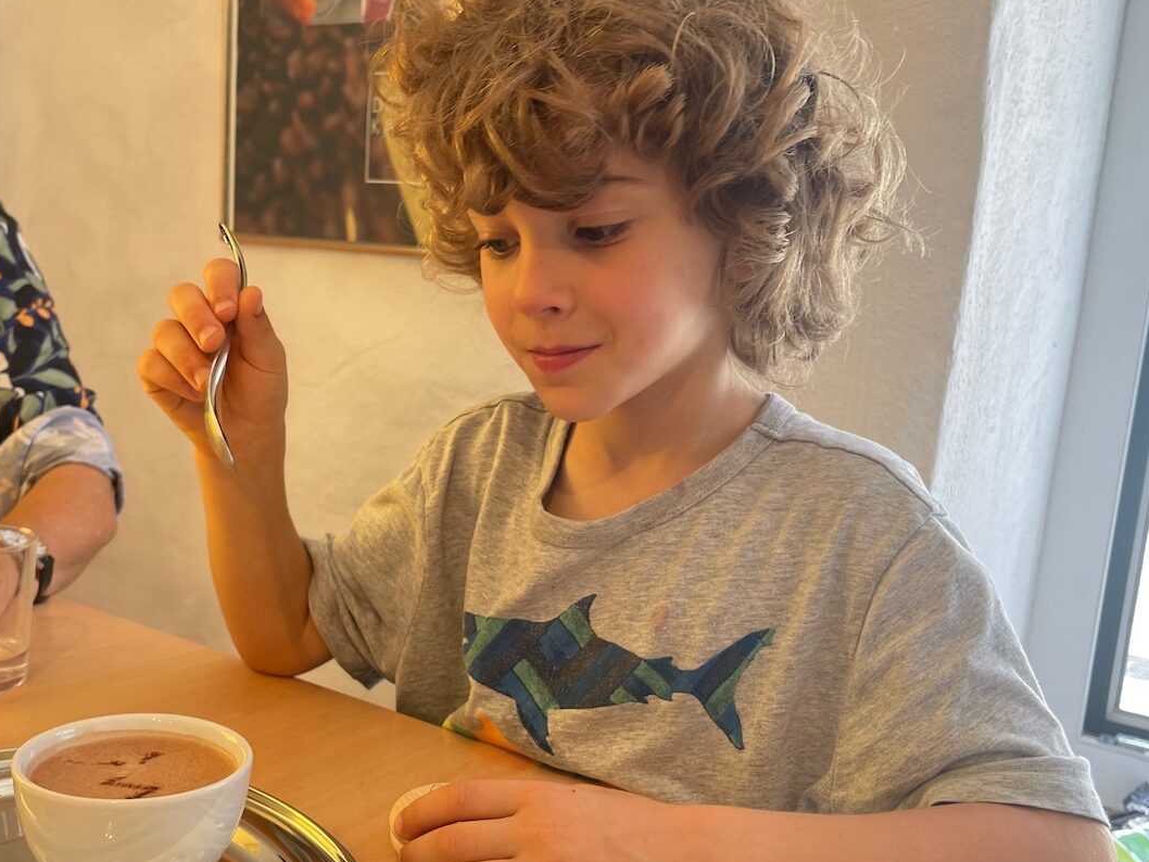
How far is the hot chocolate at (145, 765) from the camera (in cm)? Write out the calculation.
Endpoints: (32, 769), (236, 767)
True span ~ 9.7 cm
Apparent span = sqrt((236 - 32)**2 + (769 - 767)**2) = 204 px
Focal length ~ 1170 px
Distance from the camera = focal length * true span / apparent span = 1170 * 9.7 / 204 = 55.6 cm
